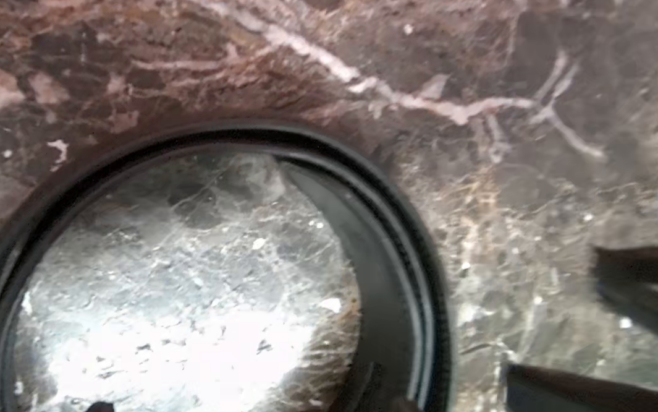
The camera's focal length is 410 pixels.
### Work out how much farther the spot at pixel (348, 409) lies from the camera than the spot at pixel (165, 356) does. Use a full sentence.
The difference in camera distance, the spot at pixel (348, 409) minus the spot at pixel (165, 356), is 3.4 cm.

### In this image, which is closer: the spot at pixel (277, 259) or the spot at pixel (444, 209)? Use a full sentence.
Between the spot at pixel (277, 259) and the spot at pixel (444, 209), the lens is nearest to the spot at pixel (277, 259).

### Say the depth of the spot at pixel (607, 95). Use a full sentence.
The spot at pixel (607, 95) has a depth from the camera of 21.9 cm.

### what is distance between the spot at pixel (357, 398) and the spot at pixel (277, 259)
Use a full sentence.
The Euclidean distance from the spot at pixel (357, 398) to the spot at pixel (277, 259) measures 6.5 cm.

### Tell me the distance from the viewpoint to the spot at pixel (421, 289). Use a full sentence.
From the viewpoint of this photo, the spot at pixel (421, 289) is 16.1 cm away.

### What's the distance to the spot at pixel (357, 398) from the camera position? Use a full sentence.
The z-distance from the camera to the spot at pixel (357, 398) is 17.9 cm.

